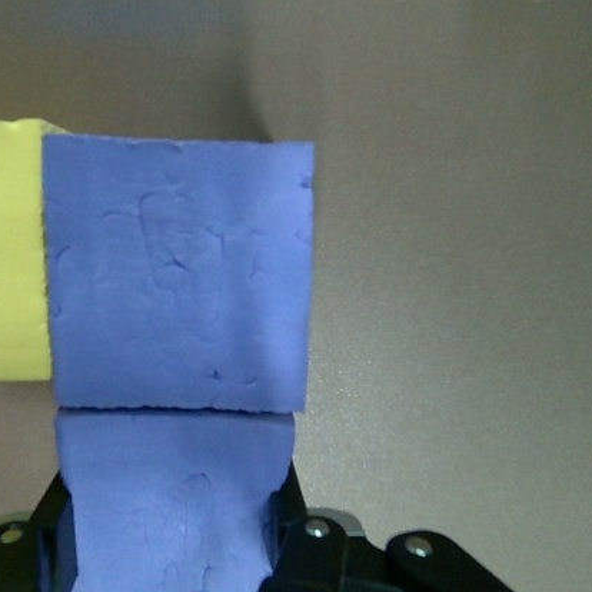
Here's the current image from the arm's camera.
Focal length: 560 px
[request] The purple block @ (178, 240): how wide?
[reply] 2.3 inches
